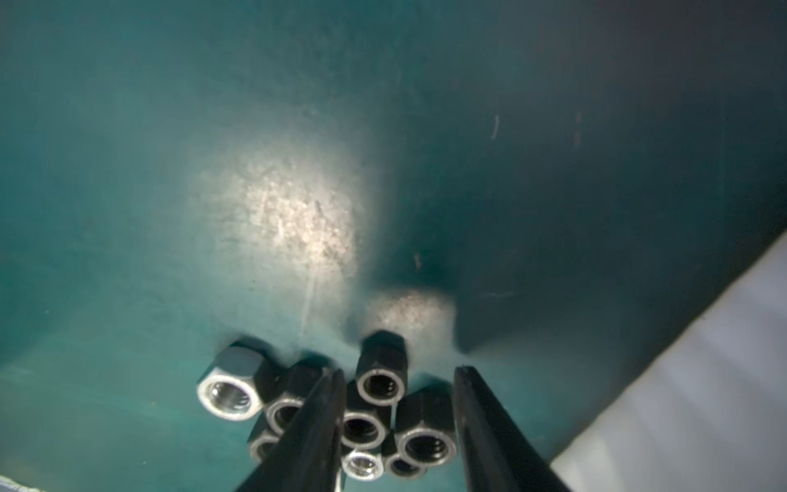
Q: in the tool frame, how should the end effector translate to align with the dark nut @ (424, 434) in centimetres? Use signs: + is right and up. 1.2, -1.6
